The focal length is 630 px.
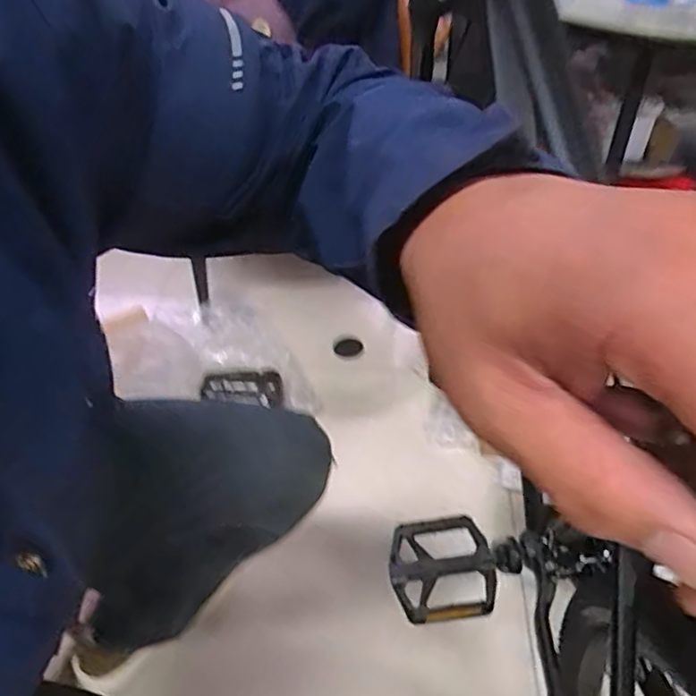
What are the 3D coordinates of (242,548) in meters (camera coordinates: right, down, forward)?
(-0.117, 0.223, 0.702)

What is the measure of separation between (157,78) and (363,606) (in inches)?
35.40

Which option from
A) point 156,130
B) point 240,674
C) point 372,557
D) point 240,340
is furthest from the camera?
point 240,340

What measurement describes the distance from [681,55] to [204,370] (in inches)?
37.78

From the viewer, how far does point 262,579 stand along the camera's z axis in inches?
39.95

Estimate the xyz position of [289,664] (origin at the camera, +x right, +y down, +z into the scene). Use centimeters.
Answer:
(-8.7, 46.8, 93.6)

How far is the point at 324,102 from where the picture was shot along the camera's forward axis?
0.339 metres

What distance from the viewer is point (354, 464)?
1312 mm

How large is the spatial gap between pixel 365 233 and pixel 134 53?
5.35 inches

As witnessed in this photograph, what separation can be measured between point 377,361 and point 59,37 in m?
1.144

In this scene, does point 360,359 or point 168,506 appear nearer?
point 168,506

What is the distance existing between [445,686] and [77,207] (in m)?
0.897

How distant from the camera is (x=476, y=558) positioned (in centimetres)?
61.1

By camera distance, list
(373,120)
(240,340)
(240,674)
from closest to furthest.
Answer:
(373,120) < (240,674) < (240,340)

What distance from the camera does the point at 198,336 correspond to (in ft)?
4.348

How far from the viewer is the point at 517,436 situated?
164 millimetres

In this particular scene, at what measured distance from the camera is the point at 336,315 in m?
1.438

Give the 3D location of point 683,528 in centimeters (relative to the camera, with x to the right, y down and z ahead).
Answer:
(7.7, 4.2, 14.6)

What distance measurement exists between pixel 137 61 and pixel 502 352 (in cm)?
22.2

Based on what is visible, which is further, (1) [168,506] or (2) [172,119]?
(1) [168,506]

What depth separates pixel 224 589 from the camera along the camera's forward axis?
100.0 centimetres

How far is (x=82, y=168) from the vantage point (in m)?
0.280

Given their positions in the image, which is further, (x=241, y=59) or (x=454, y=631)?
(x=454, y=631)
